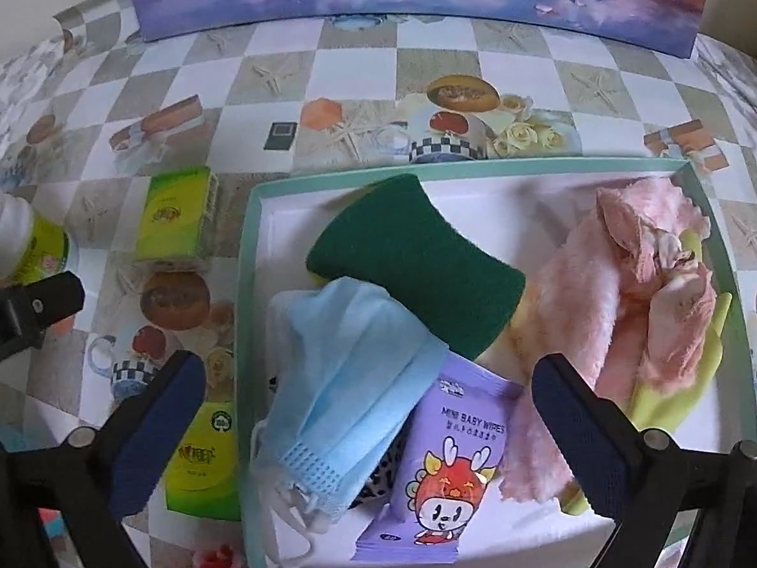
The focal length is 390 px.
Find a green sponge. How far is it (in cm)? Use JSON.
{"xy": [416, 262], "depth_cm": 18.6}
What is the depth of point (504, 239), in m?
0.22
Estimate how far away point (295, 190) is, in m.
0.22
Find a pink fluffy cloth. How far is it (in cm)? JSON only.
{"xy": [614, 300], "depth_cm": 15.0}
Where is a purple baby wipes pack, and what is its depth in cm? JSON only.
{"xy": [448, 467], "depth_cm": 14.2}
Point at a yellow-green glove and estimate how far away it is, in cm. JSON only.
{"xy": [678, 390], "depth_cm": 12.7}
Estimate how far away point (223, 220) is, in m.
0.24
